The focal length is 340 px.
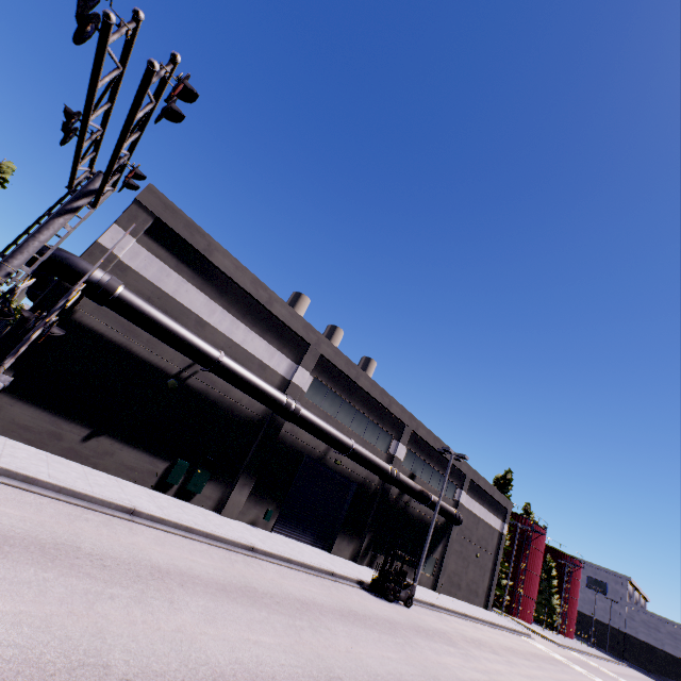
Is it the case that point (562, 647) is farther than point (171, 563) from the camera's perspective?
Yes

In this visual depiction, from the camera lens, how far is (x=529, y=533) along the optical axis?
160ft

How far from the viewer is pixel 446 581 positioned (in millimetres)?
29891

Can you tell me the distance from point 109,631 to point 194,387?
11540 mm

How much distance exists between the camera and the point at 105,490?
11398 mm

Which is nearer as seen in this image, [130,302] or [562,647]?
[130,302]

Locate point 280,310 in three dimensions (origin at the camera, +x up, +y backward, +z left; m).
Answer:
(1.69, -18.98, 3.35)

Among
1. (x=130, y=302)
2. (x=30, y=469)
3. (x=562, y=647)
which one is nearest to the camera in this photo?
(x=30, y=469)

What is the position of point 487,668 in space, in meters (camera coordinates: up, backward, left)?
(-13.29, -13.78, -5.96)

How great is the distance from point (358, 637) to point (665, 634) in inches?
4011

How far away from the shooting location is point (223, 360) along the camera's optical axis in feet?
51.1

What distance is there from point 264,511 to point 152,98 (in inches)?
712

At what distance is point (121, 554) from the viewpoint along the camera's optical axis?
798cm

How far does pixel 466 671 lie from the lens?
1198 centimetres

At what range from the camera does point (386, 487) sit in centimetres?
2462

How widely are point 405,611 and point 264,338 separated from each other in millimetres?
15550

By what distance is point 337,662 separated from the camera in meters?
7.92

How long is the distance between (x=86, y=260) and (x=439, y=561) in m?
33.0

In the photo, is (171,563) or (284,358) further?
(284,358)

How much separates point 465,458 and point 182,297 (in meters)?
22.9

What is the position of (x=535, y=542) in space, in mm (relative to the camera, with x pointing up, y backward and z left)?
(-28980, -48938, -28063)

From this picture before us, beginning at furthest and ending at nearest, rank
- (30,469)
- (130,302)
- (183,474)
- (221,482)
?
(221,482) > (183,474) > (130,302) > (30,469)

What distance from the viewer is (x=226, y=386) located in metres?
17.1
